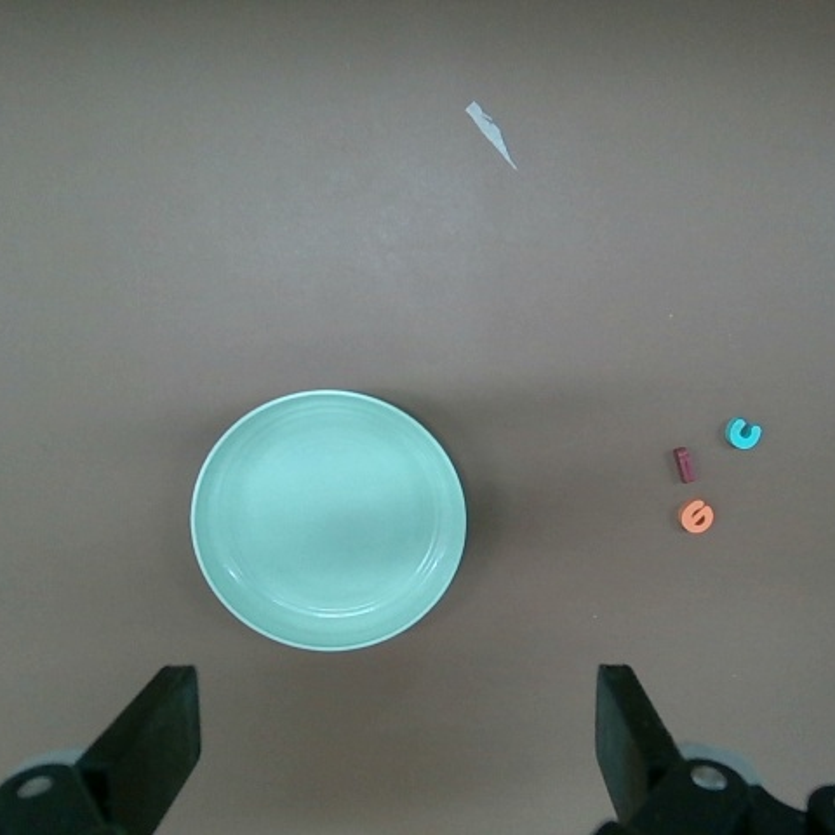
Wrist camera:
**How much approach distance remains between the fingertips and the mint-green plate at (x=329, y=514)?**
~34 centimeters

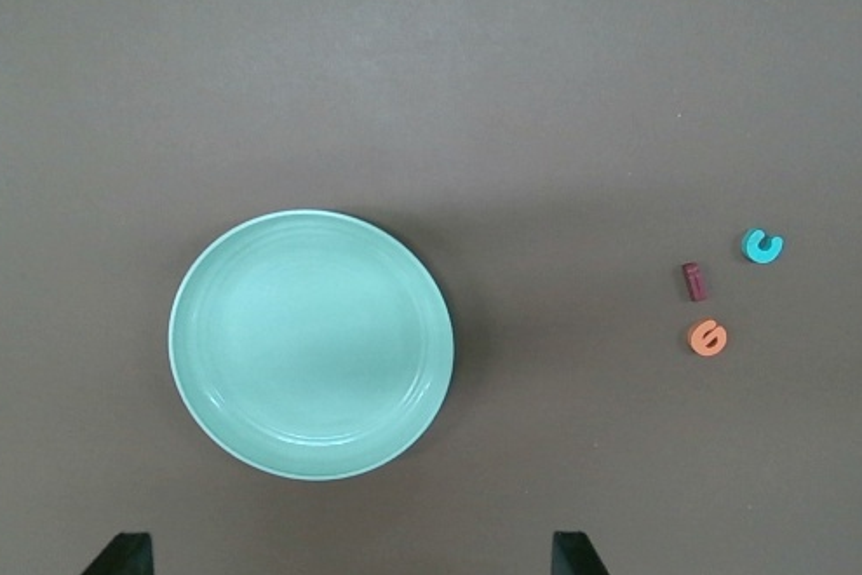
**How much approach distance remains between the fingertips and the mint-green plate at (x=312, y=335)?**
~32 centimeters

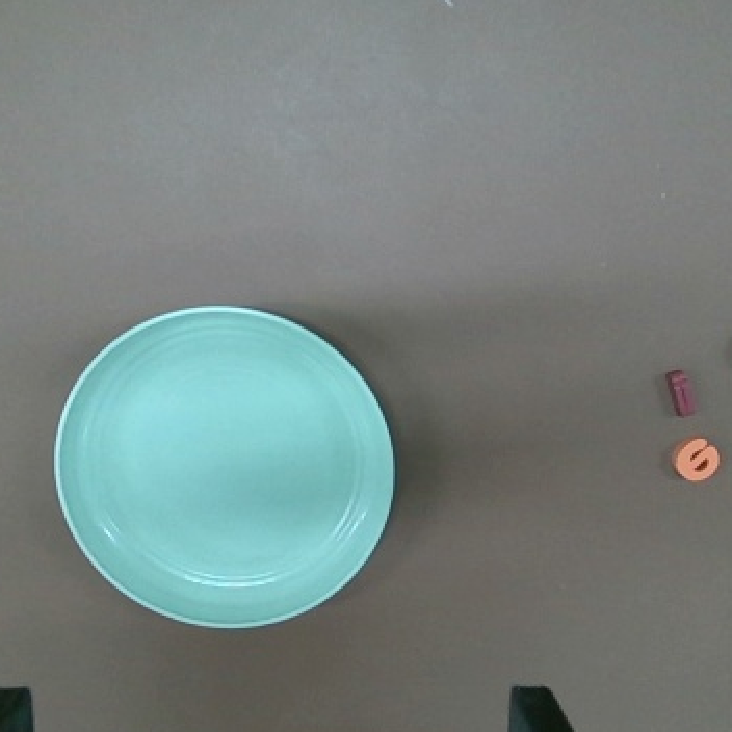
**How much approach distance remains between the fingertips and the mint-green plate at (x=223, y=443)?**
~32 centimeters

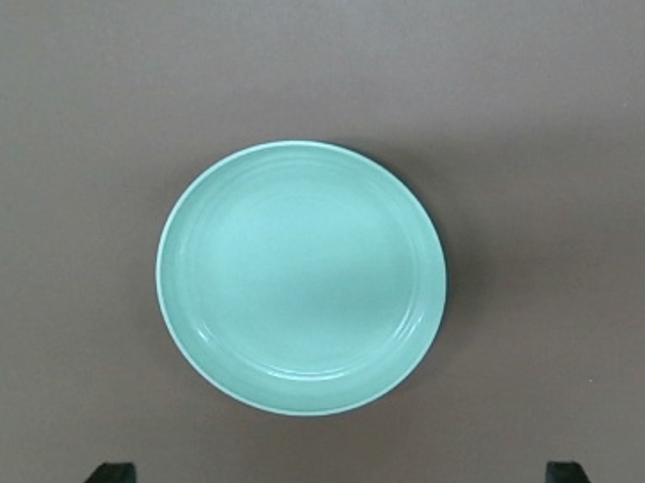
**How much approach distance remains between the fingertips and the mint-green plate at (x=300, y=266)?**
~32 centimeters

